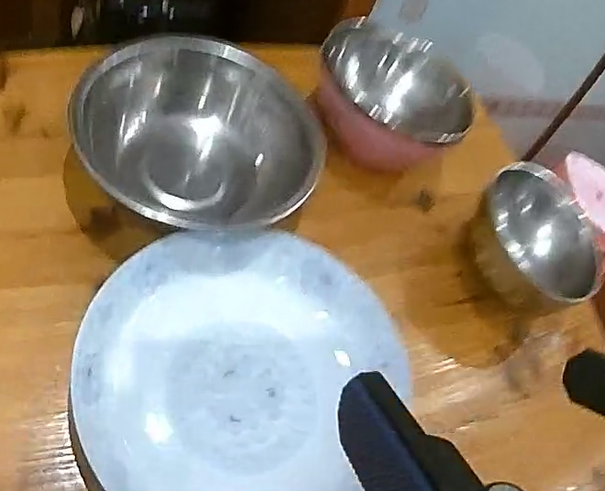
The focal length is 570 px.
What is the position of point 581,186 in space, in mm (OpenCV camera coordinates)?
(685, -129, 1236)

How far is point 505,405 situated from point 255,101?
0.873ft

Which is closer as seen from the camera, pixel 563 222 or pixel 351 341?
pixel 351 341

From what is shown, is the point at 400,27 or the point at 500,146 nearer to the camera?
the point at 500,146

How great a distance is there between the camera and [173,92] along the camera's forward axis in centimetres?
34.8

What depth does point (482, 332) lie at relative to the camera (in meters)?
0.384

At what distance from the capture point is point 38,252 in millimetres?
293

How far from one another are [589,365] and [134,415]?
205 millimetres

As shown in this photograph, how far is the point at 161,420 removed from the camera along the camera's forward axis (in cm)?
26.5

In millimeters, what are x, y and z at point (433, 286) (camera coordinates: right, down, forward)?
(93, 28, 389)

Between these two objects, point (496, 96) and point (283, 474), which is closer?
point (283, 474)

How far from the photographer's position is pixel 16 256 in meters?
0.287

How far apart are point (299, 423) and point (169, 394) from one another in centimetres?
7.2

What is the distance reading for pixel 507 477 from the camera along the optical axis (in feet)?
1.093

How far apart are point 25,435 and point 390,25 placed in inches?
31.05

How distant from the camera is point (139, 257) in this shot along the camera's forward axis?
28.0 cm

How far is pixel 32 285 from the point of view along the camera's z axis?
282mm
